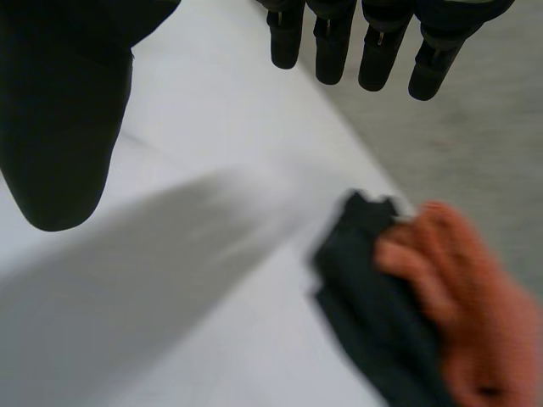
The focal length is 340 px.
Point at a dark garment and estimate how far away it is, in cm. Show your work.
Location: (370, 309)
Opposite edges: (330, 324), (414, 296)
Size in pixels = √((414 − 330)² + (324 − 296)²) = 89 px
Physical size ≈ 7.6 cm
Distance from the camera = focal length × physical size / size in pixels = 340 × 7.6 / 89 = 29.0 cm
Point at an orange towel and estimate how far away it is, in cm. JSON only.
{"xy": [485, 317], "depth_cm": 24.8}
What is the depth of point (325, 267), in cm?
29.2
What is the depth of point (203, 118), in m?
0.329
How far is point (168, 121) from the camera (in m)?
0.291
